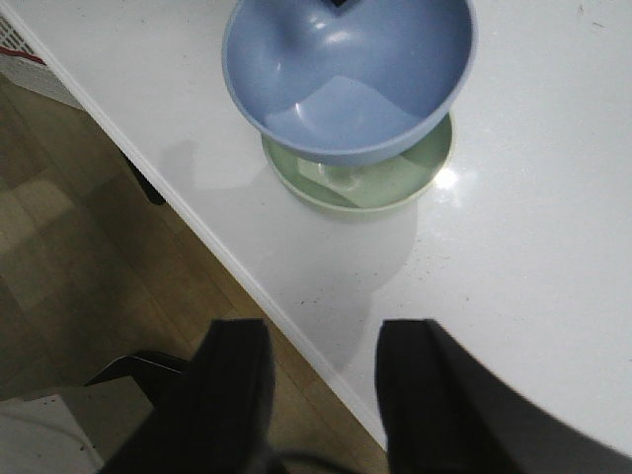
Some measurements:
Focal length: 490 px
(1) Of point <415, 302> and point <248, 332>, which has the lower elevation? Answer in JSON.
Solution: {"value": "point <415, 302>"}
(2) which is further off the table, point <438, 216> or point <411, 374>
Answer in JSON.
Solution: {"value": "point <411, 374>"}
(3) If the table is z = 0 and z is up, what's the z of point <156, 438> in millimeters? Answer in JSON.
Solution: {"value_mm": 257}
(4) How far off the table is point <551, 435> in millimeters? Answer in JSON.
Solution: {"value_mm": 262}
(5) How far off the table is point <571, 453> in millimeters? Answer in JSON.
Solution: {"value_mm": 265}
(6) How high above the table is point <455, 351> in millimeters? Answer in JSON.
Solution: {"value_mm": 243}
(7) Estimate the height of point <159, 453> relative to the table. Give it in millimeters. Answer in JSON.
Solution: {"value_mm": 260}
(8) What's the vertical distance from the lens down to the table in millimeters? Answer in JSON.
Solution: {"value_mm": 340}
